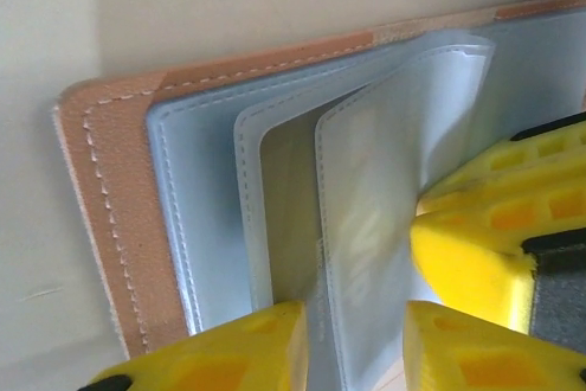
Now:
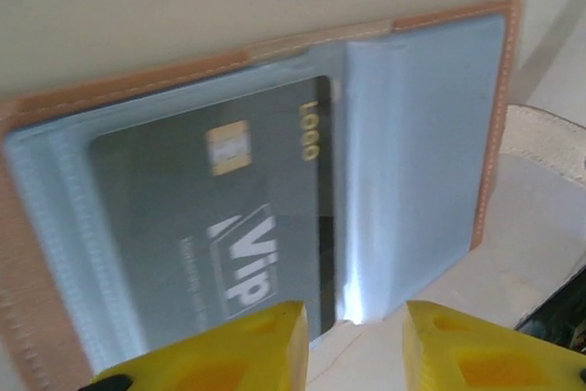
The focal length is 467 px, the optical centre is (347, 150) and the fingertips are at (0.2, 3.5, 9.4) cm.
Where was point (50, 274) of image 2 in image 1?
[170, 260]
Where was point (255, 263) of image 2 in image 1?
[364, 259]
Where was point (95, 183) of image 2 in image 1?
[223, 165]
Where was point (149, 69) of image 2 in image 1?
[287, 46]
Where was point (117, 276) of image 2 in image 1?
[230, 266]
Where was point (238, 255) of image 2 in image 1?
[355, 250]
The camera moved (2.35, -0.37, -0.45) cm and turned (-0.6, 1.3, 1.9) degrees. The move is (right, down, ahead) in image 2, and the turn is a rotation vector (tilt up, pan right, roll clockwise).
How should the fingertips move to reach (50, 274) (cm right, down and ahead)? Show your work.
Same point in image 1: (170, 260)
Lens distortion: small
Corrected for the turn = (170, 260) rotated by (0.6, -1.3, -1.9) degrees = (162, 262)
Disparity in x = 162 - 50 = 112 px
Pixels from centre = 162 - 347 = -185 px
Depth = (focal length · move right - pixels from centre · move ahead) / disparity = (467 · 2.35 - (-185) · (-0.45)) / 112 = (1097.45 - 83.25) / 112 = 1014.2 / 112 = 9.1 cm
Right of the camera = (x - centre x) · depth / focal length = (50 - 347) · 9.1 / 467 = -5.8 cm
Down from the camera = (y - centre y) · depth / focal length = (274 - 150) · 9.1 / 467 = 2.4 cm
From the fingertips = (right, down, depth) - fingertips = (-5.8, 2.4, 9.1) - (0.2, 3.5, 9.4) = (-6.0, -1.1, -0.3) cm
Between the fingers? no
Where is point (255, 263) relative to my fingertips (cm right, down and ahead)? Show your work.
Same point in image 1: (364, 259)
Lens distortion: small
Corrected for the turn = (364, 259) rotated by (0.6, -1.3, -1.9) degrees = (357, 253)
Disparity in x = 357 - 255 = 102 px
Pixels from centre = 357 - 347 = 10 px
Depth = (focal length · move right - pixels from centre · move ahead) / disparity = (467 · 2.35 - 10 · (-0.45)) / 102 = (1097.45 - (-4.5)) / 102 = 1101.95 / 102 = 10.8 cm
Right of the camera = (x - centre x) · depth / focal length = (255 - 347) · 10.8 / 467 = -2.1 cm
Down from the camera = (y - centre y) · depth / focal length = (263 - 150) · 10.8 / 467 = 2.6 cm
From the fingertips = (right, down, depth) - fingertips = (-2.1, 2.6, 10.8) - (0.2, 3.5, 9.4) = (-2.3, -0.9, 1.4) cm
Between the fingers? no
